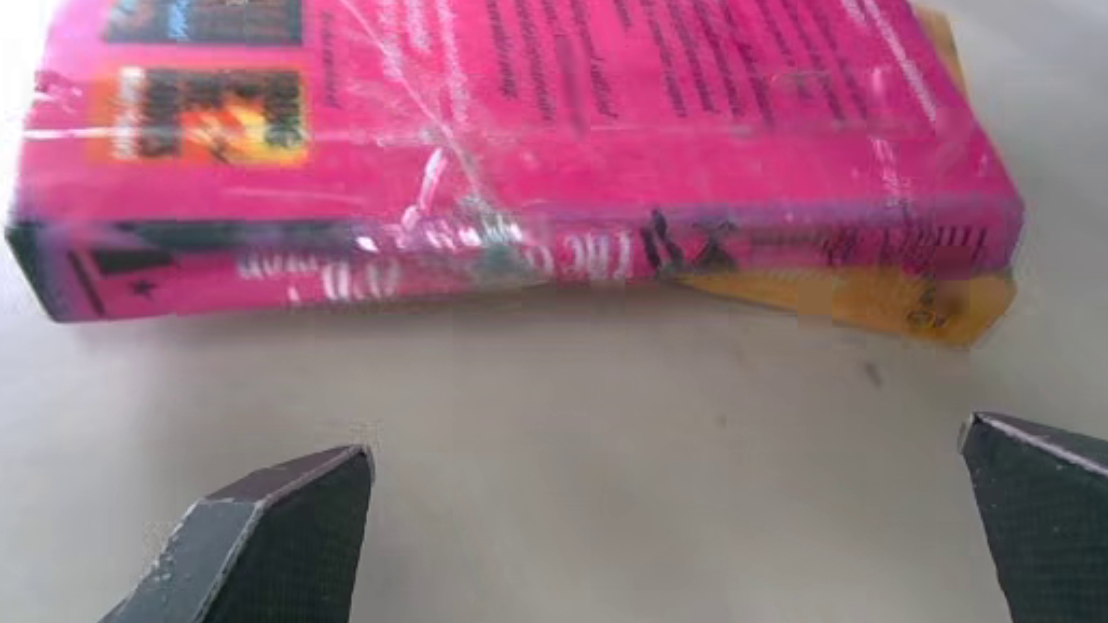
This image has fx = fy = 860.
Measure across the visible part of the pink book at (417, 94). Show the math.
Actual size ≈ 19.6 cm
Edges: (31, 113), (942, 69)
Size in pixels = √((942 − 31)² + (113 − 69)²) = 912 px
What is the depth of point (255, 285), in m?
0.15
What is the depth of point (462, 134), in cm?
16.5
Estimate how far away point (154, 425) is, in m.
0.17
